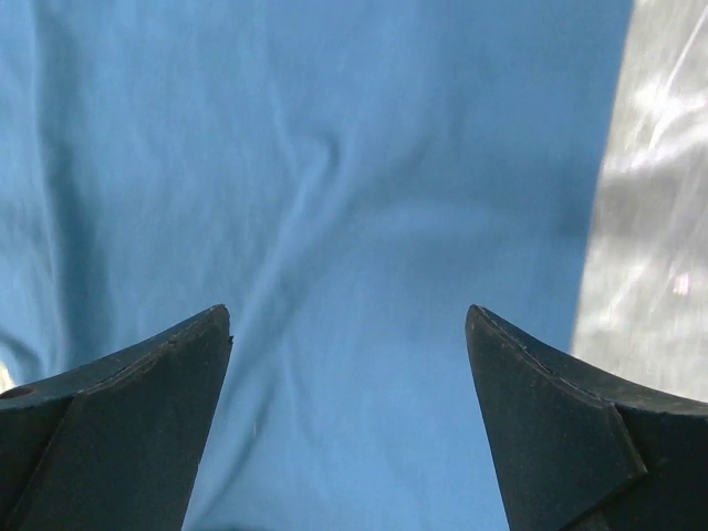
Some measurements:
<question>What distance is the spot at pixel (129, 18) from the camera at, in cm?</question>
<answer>It's roughly 21cm from the lens.</answer>
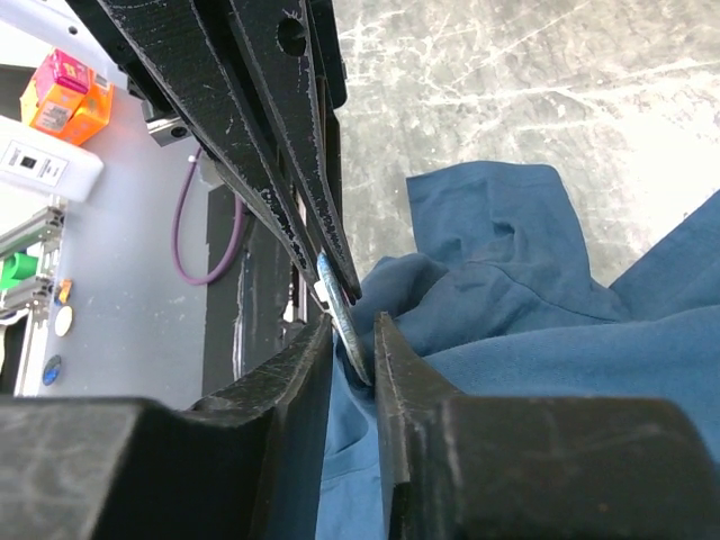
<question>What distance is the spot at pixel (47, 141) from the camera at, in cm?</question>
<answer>It's roughly 63cm from the lens.</answer>
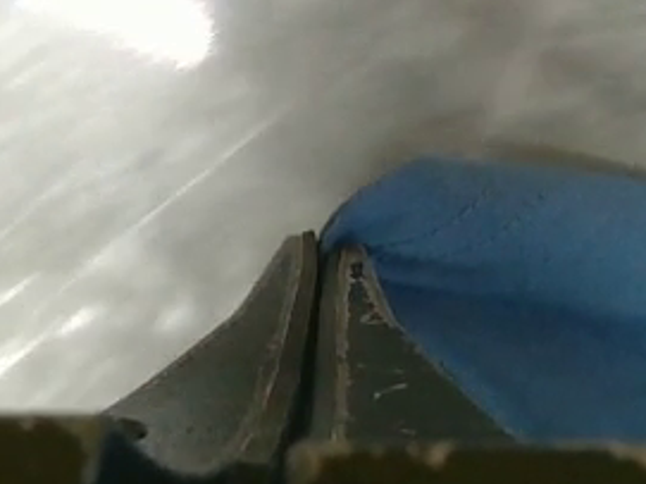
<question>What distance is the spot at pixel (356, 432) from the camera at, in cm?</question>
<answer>It's roughly 8cm from the lens.</answer>
